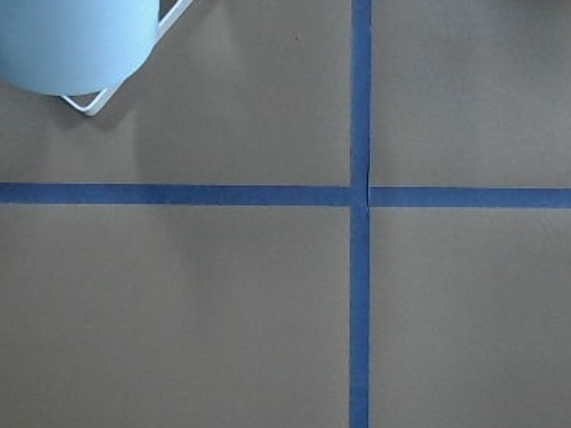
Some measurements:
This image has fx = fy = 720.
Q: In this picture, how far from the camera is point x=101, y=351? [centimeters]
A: 34.7 cm or so.
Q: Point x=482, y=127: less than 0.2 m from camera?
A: No.
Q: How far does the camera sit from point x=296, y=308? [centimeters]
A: I'd estimate 35.5 cm.
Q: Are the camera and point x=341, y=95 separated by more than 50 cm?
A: No.
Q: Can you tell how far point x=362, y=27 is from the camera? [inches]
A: That's 14.3 in.
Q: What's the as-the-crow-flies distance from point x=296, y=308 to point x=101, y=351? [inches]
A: Estimated: 3.8 in.
